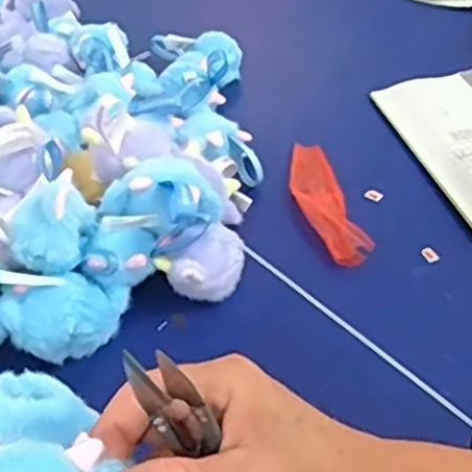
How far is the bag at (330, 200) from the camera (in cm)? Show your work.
Edges: (293, 146), (359, 265)
Real size ≈ 10.3 cm
Size in pixels = √((359 - 293)² + (265 - 146)²) = 136 px
Focal length ≈ 710 px
Distance from the camera = focal length × real size / size in pixels = 710 × 10.3 / 136 = 53.8 cm
